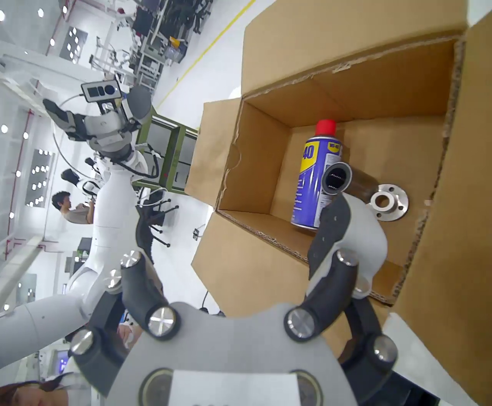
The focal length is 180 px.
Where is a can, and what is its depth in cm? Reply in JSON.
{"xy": [312, 180], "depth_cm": 31.1}
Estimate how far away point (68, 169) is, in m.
2.227
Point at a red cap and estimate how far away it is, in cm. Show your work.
Pixel: (325, 126)
Endpoints: (315, 127), (336, 128)
Span in the image = √((336 − 315)² + (128 − 127)²) = 21 px
Actual span ≈ 3.6 cm
Distance from the camera = focal length × actual span / span in the image = 180 × 3.6 / 21 = 30.9 cm
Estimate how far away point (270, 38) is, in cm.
27.7
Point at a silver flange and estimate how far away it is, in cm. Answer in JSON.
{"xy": [386, 201], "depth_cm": 27.2}
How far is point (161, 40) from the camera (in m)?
3.314
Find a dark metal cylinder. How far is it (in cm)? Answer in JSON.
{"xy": [339, 178], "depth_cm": 28.2}
